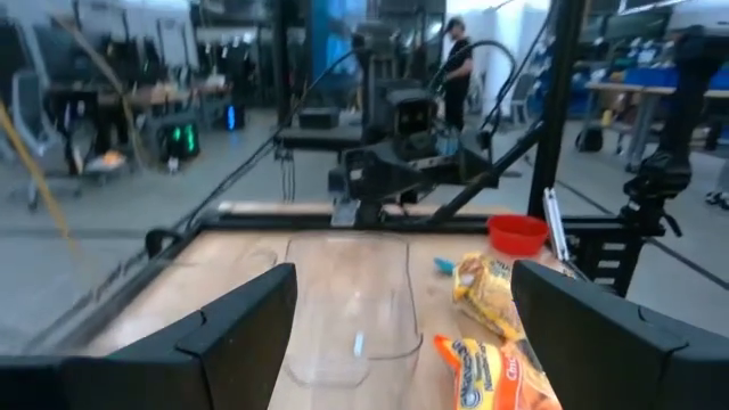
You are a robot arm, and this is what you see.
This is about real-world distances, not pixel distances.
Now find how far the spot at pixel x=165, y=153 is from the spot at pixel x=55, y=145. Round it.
44 inches
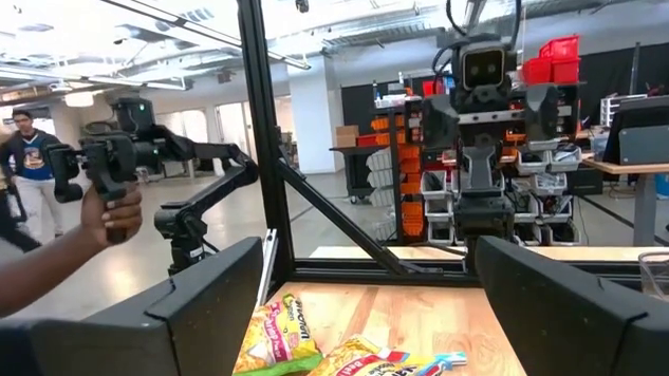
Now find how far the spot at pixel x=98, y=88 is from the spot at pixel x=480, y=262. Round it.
241 inches
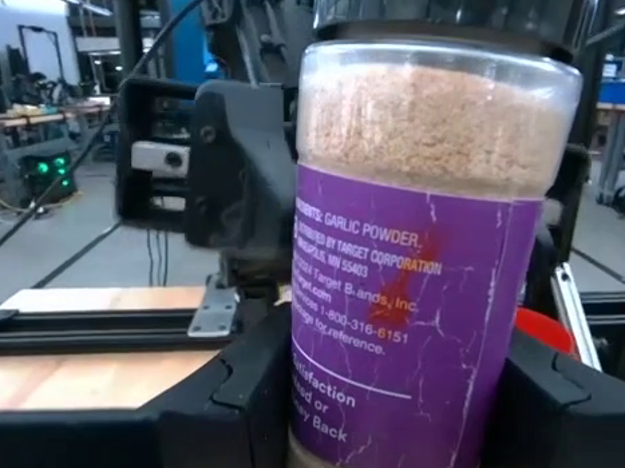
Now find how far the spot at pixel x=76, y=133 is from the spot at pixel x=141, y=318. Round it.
203 inches
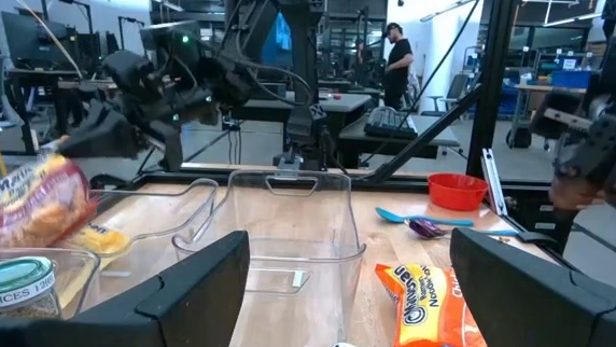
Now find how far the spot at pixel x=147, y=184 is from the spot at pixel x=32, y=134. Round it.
162 inches
